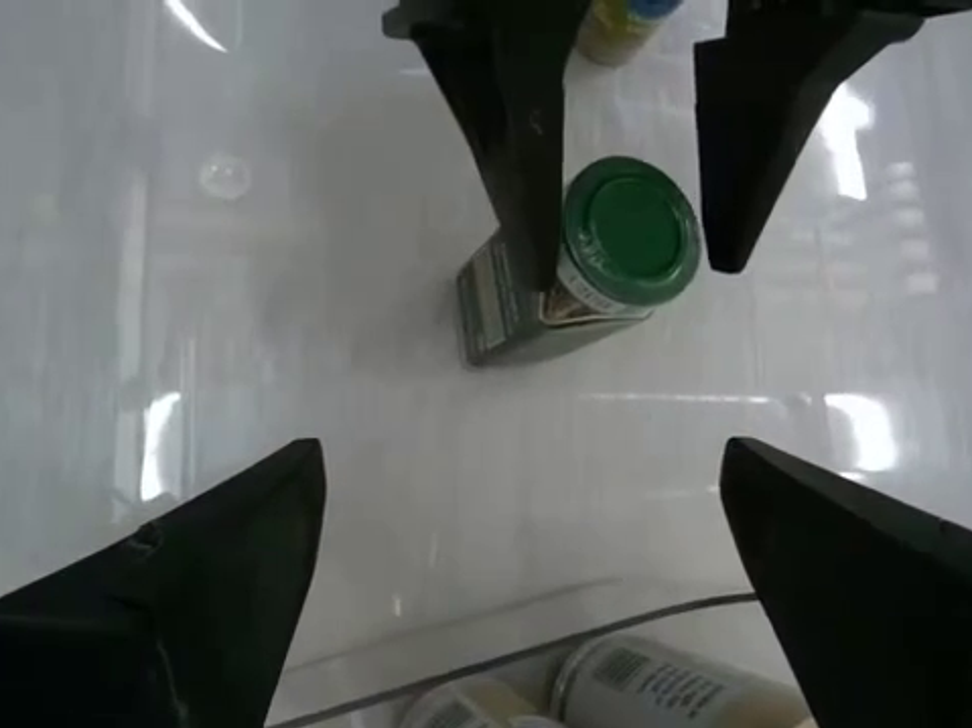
For the tool tip to get to the green-lidded spice jar located at (632, 234), move it 0.031 m right, 0.026 m up and 0.087 m forward.
